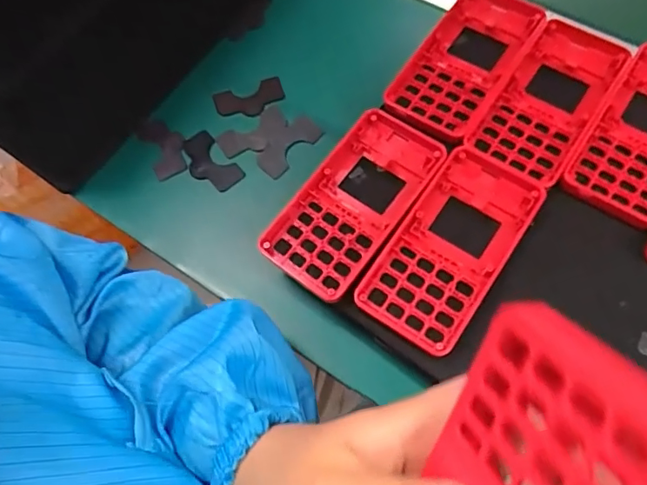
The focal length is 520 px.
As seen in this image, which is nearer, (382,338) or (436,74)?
(382,338)

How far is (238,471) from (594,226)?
0.808 ft

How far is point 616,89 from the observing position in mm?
337

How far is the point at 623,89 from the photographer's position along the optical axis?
34.6 centimetres

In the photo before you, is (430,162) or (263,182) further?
(263,182)

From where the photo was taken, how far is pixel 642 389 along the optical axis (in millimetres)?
127

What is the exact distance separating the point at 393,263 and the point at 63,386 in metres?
0.187

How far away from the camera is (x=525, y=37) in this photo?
1.207 ft

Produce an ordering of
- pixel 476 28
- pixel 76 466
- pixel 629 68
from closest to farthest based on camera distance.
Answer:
pixel 76 466
pixel 629 68
pixel 476 28

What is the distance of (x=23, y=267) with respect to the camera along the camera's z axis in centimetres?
26.0

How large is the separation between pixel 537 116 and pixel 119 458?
315 mm

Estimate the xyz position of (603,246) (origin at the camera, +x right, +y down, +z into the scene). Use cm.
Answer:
(16.7, 0.2, 31.1)

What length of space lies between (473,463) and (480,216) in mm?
192

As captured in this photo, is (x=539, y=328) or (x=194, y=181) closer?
(x=539, y=328)

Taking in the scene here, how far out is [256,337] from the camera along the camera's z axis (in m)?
0.263

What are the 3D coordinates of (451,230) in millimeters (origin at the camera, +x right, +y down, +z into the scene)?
(81, -7, 326)

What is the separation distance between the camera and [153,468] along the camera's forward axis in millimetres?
227

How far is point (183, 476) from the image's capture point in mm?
233

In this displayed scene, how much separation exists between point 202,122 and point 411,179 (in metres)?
0.175

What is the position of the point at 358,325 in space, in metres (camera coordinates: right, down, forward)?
(0.022, 0.051, 0.319)

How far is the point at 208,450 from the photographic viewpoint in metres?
0.238

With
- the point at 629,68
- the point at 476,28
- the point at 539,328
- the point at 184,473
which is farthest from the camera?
the point at 476,28

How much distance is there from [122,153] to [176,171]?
46 millimetres
